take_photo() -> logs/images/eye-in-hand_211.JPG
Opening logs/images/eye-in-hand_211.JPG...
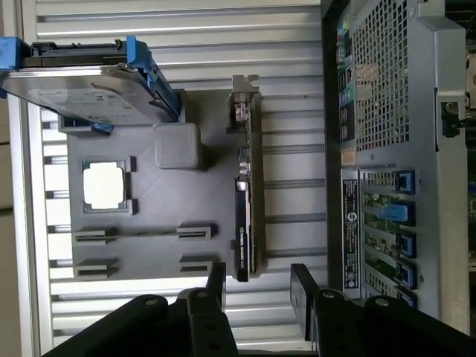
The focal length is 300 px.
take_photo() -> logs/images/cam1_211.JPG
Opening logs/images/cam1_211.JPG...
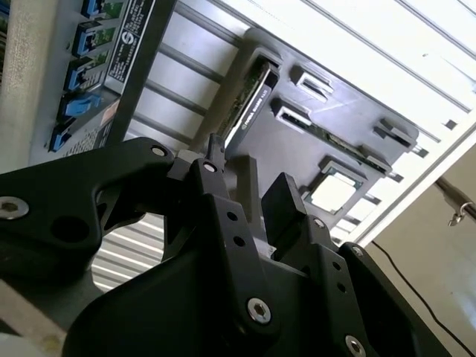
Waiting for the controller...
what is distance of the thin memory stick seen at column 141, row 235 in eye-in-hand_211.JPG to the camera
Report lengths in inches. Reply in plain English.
The thin memory stick seen at column 141, row 235 in eye-in-hand_211.JPG has a depth from the camera of 12.8 in.
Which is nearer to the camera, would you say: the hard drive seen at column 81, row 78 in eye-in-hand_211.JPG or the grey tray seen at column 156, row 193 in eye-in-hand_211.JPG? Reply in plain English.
Checking the hard drive seen at column 81, row 78 in eye-in-hand_211.JPG against the grey tray seen at column 156, row 193 in eye-in-hand_211.JPG, the one with less depth is the hard drive.
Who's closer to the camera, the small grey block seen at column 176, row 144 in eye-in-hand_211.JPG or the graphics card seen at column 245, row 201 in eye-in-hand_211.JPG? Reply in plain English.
Comparing the small grey block seen at column 176, row 144 in eye-in-hand_211.JPG and the graphics card seen at column 245, row 201 in eye-in-hand_211.JPG, the smaller distance from the camera belongs to the small grey block.
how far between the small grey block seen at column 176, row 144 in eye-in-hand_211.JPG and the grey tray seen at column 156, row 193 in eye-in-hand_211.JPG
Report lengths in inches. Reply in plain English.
The small grey block seen at column 176, row 144 in eye-in-hand_211.JPG and the grey tray seen at column 156, row 193 in eye-in-hand_211.JPG are 6.0 in apart.
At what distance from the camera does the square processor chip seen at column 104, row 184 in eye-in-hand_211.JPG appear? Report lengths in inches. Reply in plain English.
The range from the camera to the square processor chip seen at column 104, row 184 in eye-in-hand_211.JPG is 12.2 in.
